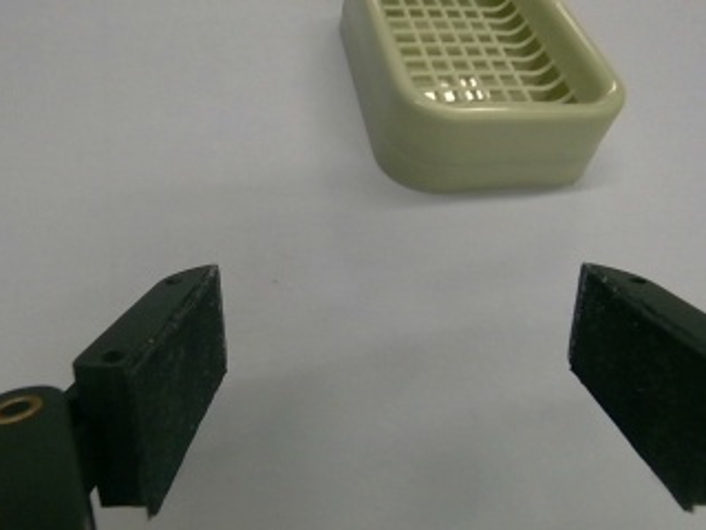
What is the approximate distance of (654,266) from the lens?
16.7 cm

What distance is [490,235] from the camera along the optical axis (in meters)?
0.167

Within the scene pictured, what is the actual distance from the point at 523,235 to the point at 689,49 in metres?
0.176

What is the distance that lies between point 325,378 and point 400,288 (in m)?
0.038

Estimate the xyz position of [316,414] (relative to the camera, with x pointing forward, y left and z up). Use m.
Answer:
(0.127, 0.010, -0.039)

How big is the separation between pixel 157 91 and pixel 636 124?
0.205 m

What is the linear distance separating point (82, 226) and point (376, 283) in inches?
3.76

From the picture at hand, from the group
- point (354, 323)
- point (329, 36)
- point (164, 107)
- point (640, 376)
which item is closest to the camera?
point (640, 376)

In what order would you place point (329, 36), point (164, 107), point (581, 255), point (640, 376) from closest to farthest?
point (640, 376) < point (581, 255) < point (164, 107) < point (329, 36)

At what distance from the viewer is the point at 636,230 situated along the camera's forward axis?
0.175 m

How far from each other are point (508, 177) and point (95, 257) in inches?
5.59

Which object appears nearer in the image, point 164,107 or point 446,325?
point 446,325

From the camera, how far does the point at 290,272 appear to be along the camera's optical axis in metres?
0.150

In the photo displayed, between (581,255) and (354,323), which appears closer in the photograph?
(354,323)

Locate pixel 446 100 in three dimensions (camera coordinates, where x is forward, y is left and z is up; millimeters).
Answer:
(180, -35, 62)

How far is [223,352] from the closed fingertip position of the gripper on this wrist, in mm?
40

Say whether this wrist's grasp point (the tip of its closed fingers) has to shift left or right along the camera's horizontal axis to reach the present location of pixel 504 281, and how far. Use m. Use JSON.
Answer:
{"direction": "right", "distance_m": 0.041}

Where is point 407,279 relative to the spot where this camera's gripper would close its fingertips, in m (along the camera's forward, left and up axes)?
(0.040, -0.009, 0.003)

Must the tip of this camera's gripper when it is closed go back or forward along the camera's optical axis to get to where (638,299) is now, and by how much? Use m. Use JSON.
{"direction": "back", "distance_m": 0.032}

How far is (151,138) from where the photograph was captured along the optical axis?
0.177 m

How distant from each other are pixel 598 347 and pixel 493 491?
0.052 metres

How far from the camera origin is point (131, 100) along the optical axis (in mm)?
187

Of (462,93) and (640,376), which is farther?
(462,93)

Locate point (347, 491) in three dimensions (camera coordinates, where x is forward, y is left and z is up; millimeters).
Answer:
(117, 1, -55)

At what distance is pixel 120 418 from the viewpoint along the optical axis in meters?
0.063

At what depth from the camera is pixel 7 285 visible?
0.451 ft

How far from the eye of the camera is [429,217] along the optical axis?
169mm
